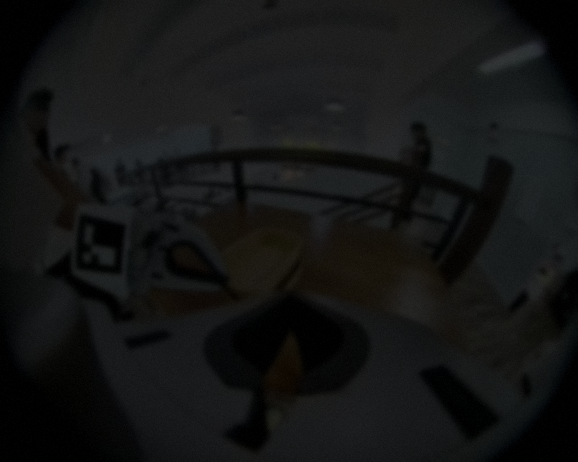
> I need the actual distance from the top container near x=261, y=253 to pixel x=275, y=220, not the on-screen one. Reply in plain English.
My estimate is 0.28 metres.
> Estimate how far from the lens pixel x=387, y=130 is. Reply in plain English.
Around 2.70 metres.
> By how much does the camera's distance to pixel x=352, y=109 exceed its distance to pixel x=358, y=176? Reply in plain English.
Pixel x=352, y=109 is farther by 2.28 metres.
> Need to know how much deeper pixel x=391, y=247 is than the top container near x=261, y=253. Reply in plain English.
It's 0.13 metres deeper.
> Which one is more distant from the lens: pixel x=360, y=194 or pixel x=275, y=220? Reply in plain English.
Pixel x=360, y=194 is further away.
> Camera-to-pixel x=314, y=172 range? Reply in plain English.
Looks like 2.19 metres.
